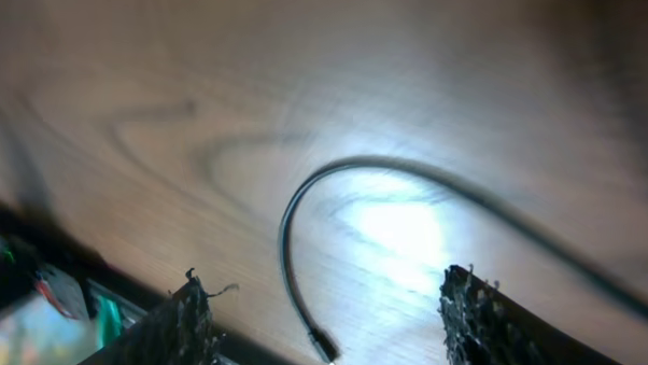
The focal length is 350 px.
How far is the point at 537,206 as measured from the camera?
0.525ft

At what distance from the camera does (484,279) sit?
0.608 ft

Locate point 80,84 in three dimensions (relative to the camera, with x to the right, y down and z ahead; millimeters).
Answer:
(-186, -75, 258)

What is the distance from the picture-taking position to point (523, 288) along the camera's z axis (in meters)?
0.178

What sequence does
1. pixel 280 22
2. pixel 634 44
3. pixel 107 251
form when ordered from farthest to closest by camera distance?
pixel 107 251 > pixel 280 22 > pixel 634 44

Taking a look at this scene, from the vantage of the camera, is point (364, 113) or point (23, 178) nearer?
point (364, 113)

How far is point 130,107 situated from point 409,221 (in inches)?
8.16

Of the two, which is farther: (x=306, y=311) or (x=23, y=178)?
(x=23, y=178)

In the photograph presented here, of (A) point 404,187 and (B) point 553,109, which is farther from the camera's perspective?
(A) point 404,187

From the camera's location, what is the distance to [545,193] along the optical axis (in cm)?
15.7

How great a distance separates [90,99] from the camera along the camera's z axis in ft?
0.856

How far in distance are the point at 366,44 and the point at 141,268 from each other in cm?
29.1

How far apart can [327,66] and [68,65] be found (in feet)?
0.701

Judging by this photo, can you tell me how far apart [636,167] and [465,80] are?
7.4cm

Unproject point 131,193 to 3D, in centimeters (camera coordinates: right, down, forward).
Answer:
(-16.0, 0.9, 28.6)

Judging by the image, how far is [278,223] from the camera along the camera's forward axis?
230 mm

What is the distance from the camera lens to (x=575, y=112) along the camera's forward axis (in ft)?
0.460

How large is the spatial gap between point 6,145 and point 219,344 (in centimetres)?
29.5

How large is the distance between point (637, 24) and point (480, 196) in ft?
0.278

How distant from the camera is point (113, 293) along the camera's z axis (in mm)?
335

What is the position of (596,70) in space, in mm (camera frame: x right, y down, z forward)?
(103, -42, 132)

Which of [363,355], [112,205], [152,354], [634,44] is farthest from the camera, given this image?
[112,205]

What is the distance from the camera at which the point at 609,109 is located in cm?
13.5
